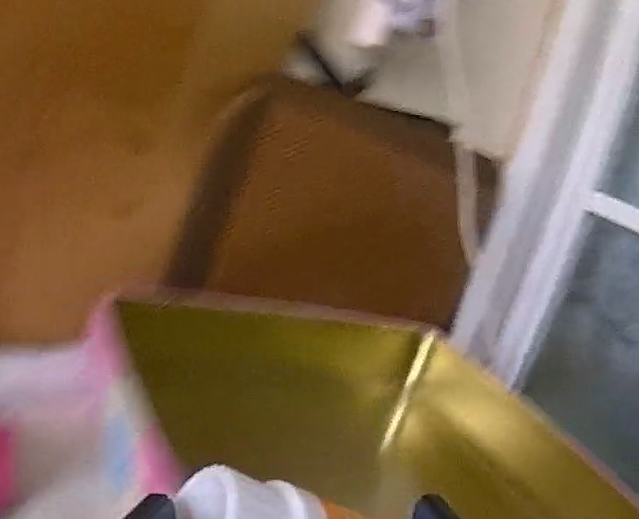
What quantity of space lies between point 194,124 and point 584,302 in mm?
443

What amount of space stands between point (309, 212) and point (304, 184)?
2.7cm

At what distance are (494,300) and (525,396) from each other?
116mm

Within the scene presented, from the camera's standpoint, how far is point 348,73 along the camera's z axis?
1.849ft

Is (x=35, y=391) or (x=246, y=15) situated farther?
(x=246, y=15)

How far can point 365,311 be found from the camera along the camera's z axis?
65.3 centimetres

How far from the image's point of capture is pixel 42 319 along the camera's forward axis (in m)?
0.481

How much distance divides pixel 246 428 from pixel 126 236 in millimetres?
177

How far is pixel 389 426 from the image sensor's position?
0.546 m

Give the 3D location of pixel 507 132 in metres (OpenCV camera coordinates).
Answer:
(0.214, -0.149, 0.720)

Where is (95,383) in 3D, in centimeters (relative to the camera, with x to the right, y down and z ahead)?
(-14.1, 7.6, 39.0)

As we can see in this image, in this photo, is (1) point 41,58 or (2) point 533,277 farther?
(2) point 533,277

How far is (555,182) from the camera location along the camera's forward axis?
0.694m

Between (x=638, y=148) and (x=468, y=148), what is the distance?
0.186 m

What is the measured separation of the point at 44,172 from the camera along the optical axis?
0.441 m

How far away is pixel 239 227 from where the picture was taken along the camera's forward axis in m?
0.536

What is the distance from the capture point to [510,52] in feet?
2.230

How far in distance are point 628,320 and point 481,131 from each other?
0.256 meters

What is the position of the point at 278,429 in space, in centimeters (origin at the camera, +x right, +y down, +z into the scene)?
(-3.1, 12.7, 47.8)

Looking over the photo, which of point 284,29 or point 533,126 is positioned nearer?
point 284,29

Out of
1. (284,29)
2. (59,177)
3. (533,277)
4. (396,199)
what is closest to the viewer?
(59,177)

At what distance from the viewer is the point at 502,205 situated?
0.734 metres

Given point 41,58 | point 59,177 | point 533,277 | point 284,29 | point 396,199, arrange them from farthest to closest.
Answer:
point 533,277, point 396,199, point 284,29, point 59,177, point 41,58
